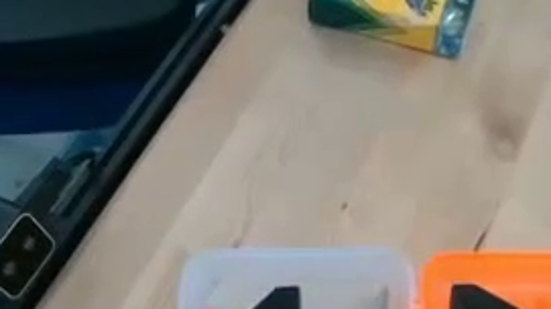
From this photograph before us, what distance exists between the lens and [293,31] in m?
0.522

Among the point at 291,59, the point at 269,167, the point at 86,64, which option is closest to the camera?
the point at 269,167

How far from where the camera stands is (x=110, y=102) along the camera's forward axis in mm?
840

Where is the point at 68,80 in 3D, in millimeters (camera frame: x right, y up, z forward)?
(-245, 86, 815)

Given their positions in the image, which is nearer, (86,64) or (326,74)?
(326,74)

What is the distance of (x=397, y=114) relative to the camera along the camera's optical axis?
18.53 inches

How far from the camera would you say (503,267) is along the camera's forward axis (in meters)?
0.394

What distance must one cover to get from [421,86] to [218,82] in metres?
0.149

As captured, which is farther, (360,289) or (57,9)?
(57,9)

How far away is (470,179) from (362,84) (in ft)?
0.354

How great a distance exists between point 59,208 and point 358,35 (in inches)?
9.88

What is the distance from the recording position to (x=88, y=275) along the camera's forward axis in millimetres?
421

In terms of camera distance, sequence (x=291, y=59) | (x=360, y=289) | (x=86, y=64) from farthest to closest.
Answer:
(x=86, y=64), (x=291, y=59), (x=360, y=289)

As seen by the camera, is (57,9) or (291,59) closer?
(291,59)

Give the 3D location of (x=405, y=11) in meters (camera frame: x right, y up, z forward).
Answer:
(0.094, 0.102, 0.480)

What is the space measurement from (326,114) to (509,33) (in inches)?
6.22

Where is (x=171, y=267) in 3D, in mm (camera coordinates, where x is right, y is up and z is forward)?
(-65, -71, 419)

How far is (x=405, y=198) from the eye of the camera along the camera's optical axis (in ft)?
1.418

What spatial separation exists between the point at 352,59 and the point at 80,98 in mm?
448

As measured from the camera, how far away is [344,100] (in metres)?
0.481

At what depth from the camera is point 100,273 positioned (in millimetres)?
421

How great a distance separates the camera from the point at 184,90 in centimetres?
50.3

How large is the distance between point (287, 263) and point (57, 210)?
152 millimetres
